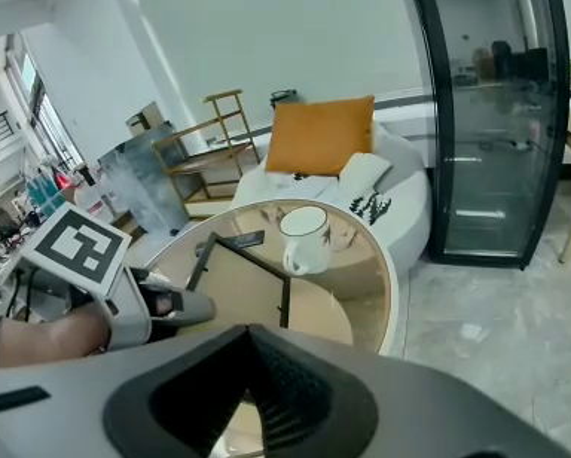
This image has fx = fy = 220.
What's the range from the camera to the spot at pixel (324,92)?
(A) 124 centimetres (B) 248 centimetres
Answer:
A
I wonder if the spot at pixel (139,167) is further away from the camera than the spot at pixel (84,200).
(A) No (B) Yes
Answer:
A
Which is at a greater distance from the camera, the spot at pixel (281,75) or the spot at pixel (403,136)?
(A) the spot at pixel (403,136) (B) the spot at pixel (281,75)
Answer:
B
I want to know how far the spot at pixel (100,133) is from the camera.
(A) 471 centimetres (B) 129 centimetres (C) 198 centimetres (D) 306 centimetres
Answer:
C
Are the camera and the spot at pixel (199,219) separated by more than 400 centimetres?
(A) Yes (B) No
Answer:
B
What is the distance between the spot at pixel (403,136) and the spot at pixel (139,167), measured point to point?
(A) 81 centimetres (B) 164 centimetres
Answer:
B
